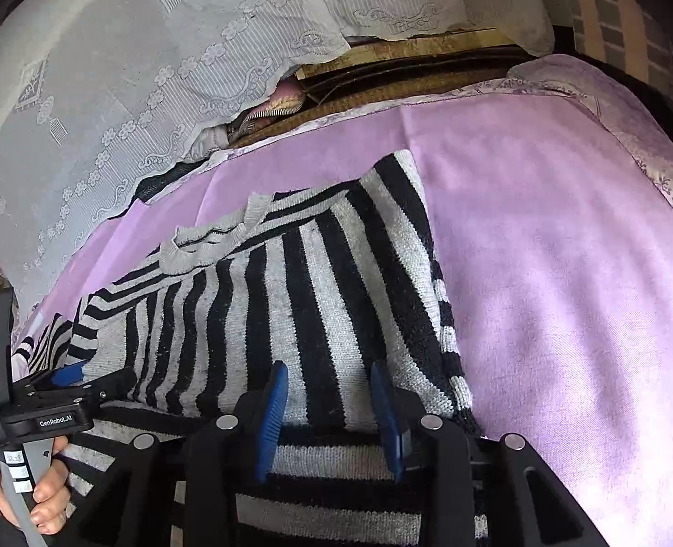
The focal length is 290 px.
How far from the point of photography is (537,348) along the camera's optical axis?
9.9 centimetres

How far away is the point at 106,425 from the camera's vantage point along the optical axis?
119mm

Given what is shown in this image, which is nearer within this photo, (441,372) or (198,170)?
(441,372)

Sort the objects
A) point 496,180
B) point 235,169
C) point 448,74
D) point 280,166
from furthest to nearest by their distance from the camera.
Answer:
point 448,74 > point 235,169 > point 280,166 > point 496,180

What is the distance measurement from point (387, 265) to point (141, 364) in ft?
0.63

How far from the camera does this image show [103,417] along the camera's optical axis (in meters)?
0.12

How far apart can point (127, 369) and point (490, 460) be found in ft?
0.78

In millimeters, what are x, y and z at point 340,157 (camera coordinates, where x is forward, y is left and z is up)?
(261, -4, 113)

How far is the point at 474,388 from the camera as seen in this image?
0.328 ft

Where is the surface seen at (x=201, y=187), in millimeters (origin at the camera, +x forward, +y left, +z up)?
(362, 191, 126)

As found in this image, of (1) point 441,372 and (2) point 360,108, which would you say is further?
(2) point 360,108

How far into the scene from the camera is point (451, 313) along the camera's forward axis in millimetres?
122

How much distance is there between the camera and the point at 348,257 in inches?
6.48

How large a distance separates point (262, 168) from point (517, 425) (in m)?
0.33

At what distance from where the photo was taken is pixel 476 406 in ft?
0.31

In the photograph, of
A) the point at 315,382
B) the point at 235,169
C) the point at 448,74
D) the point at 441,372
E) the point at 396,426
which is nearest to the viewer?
the point at 396,426

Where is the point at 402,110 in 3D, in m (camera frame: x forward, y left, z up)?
(0.268, -0.072, 0.178)

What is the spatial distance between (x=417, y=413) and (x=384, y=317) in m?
0.05

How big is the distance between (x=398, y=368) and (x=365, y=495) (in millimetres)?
52

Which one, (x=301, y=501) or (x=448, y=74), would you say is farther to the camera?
(x=448, y=74)

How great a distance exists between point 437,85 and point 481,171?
1.143ft

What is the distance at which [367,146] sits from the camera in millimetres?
255

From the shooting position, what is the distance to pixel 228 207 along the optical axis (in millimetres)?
304
